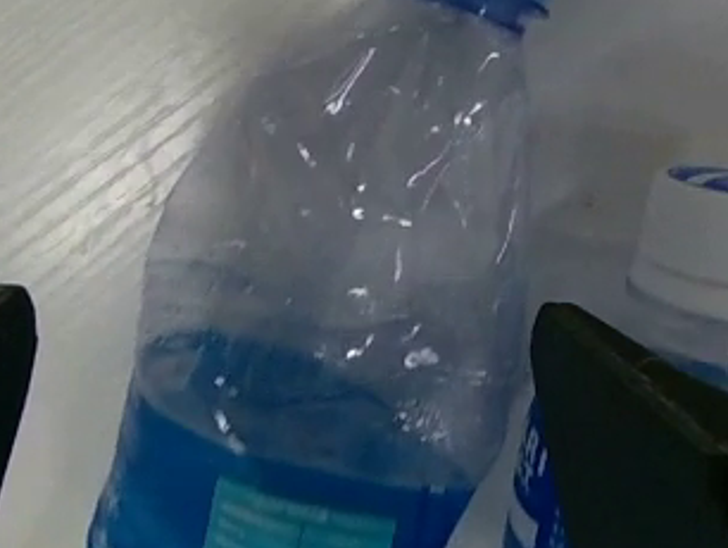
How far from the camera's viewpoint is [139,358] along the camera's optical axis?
181mm

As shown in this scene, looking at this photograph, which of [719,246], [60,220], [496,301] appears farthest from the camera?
[60,220]

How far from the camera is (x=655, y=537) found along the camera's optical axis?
0.098 m

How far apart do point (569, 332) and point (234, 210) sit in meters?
0.069

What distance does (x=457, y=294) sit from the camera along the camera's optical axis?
0.606ft

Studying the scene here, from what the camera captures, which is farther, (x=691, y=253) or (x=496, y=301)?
(x=496, y=301)

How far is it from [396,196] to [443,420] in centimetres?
4.4

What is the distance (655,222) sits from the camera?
6.68 inches

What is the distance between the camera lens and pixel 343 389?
0.581 ft

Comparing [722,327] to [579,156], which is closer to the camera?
[722,327]

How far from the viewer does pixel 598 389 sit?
0.117 m

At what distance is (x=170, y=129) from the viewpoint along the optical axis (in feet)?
0.668

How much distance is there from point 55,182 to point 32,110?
1.7 cm

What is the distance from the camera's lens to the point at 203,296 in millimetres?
173

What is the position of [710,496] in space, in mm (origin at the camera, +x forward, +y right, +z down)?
(84, 30, 19)

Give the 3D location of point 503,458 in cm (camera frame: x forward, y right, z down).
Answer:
(22.2, 3.2, 4.2)

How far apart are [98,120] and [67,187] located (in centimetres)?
1.8

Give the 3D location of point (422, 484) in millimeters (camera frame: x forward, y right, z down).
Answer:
(177, 11, 39)

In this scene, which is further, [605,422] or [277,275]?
[277,275]

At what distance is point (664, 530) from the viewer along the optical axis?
9.5cm

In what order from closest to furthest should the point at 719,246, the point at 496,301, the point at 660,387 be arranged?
the point at 660,387
the point at 719,246
the point at 496,301

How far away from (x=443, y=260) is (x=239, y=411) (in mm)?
49

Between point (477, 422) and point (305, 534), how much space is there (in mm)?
40
